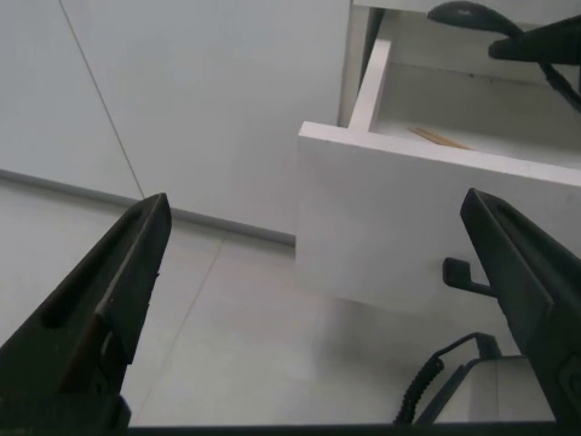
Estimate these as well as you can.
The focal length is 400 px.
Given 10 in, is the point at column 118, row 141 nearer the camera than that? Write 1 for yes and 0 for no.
0
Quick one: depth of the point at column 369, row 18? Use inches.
17.4
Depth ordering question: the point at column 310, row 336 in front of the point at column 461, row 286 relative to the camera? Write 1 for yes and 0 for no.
0
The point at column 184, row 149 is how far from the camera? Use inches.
26.2
